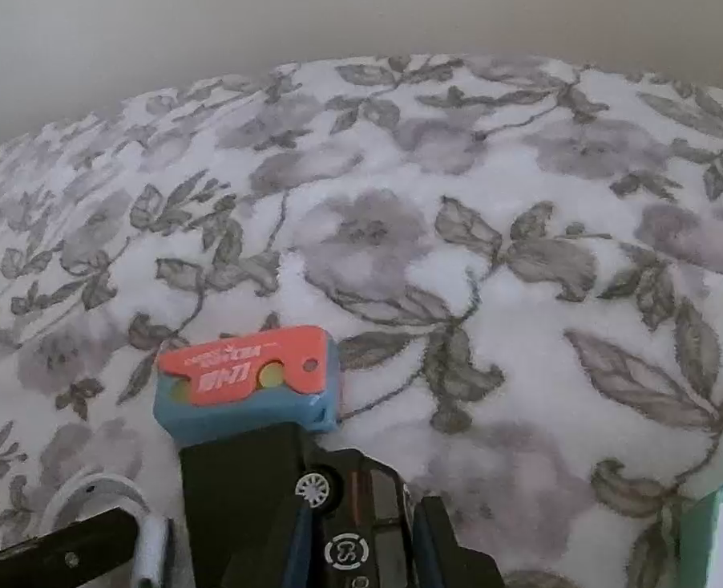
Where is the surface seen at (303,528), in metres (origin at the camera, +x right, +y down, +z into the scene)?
(-0.013, 0.051, 0.099)

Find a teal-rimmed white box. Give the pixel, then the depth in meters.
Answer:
(700, 554), 0.090 meters

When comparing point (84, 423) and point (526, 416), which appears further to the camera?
point (84, 423)

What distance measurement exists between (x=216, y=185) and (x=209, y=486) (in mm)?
207

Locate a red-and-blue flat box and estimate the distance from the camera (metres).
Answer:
(252, 386), 0.164 metres

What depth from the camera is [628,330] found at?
159 mm

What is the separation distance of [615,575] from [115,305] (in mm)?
252

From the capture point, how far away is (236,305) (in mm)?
216

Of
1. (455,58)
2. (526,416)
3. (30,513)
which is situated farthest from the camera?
(455,58)

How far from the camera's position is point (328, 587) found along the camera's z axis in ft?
0.317

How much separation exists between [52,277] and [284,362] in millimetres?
226

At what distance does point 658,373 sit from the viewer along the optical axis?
147mm

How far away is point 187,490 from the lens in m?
0.129

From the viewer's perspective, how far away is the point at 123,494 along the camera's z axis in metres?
0.154

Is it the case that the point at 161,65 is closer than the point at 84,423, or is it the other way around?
the point at 84,423

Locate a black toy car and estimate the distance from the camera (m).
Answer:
(360, 546), 0.103 m

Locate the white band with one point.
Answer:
[151,562]

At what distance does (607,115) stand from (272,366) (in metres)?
0.229

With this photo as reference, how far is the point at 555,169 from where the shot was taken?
22.4cm

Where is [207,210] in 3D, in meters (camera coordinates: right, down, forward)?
(-0.088, -0.050, 0.275)

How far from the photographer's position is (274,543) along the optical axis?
90 mm
